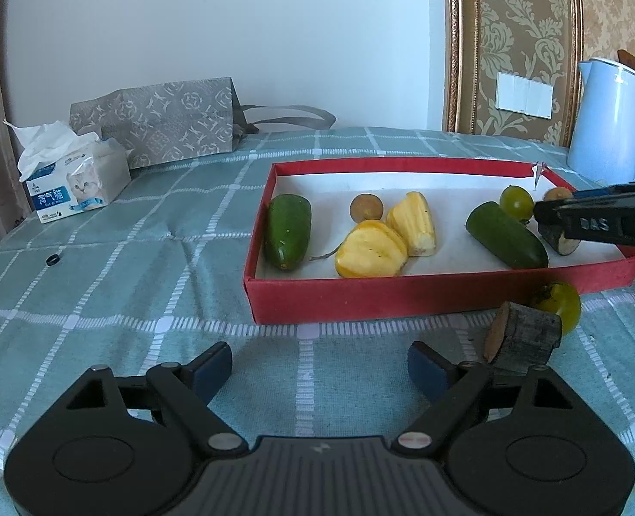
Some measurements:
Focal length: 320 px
Q1. I want to know how far the point at (228, 24) is from the camera. [cm] A rough figure will do.
A1. ~58 centimeters

Q2. I want to know how far the point at (200, 82) is from the camera. [cm] A rough figure will do.
A2. ~40 centimeters

Q3. I want to know how far the point at (206, 356) is from the camera. [cm] A rough figure will do.
A3. ~12 centimeters

Q4. I want to know how far the point at (547, 51) is from the camera. [cm] A rough figure will do.
A4. ~51 centimeters

Q5. I want to know how far the point at (422, 337) is from the camera. [cm] A rough figure will do.
A5. ~17 centimeters

Q6. I want to know how far the point at (181, 414) is from the camera. [cm] A rough figure will do.
A6. ~7 centimeters

Q7. distance camera the point at (263, 433)
[cm] A rough figure will do.
A7. ~13 centimeters

